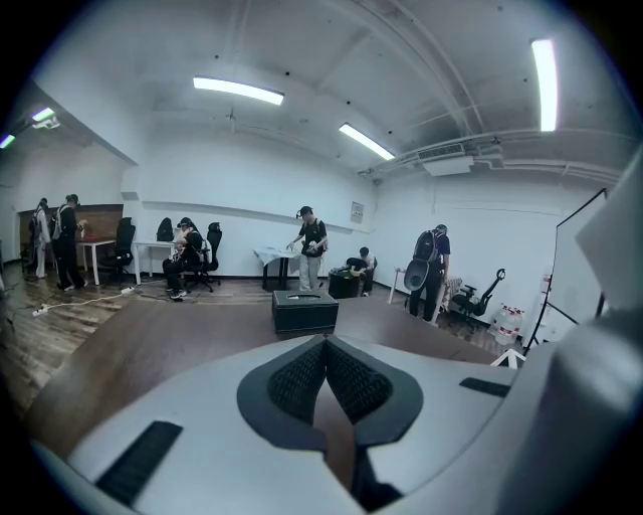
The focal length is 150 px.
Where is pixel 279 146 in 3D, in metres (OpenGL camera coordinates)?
(-1.078, 2.683, -3.087)

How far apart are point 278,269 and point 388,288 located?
3133 millimetres

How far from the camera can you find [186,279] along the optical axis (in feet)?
8.349

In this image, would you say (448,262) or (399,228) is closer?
(448,262)

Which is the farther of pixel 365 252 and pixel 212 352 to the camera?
pixel 365 252

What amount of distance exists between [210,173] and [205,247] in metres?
1.668

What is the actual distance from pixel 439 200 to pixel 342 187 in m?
2.583

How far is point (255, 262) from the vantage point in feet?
11.194

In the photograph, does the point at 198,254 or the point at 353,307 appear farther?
the point at 198,254

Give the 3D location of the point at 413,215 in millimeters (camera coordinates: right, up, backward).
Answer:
(2362, 1150, -3678)

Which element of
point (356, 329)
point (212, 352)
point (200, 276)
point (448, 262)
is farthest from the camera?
point (200, 276)

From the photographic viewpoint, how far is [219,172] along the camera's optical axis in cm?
262.6

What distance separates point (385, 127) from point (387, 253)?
3270 mm

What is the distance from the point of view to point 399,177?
13.036 feet

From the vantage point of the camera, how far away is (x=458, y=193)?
2.672 metres

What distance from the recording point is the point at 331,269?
4451 mm

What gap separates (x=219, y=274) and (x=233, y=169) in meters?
2.338

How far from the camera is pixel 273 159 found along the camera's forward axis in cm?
310.6

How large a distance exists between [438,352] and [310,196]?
3908 millimetres

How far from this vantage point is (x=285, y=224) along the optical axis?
3620 mm

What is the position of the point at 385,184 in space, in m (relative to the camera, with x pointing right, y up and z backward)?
(1.915, 2.360, -4.400)

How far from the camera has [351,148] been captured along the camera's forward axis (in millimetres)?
3325

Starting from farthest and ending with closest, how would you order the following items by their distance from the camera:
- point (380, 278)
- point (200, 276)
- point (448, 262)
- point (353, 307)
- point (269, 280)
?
point (380, 278), point (269, 280), point (200, 276), point (448, 262), point (353, 307)
